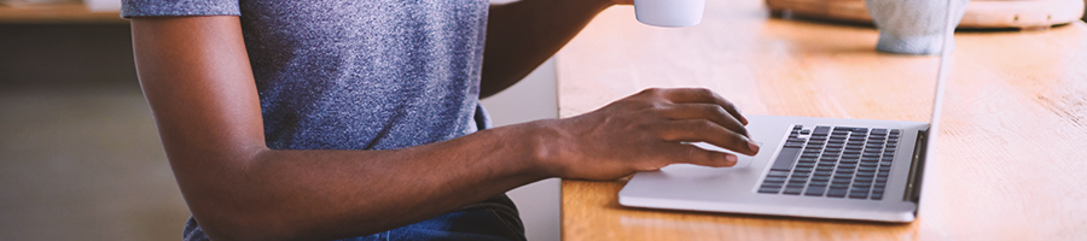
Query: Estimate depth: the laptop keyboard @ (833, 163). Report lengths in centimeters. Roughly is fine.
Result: ~78 cm
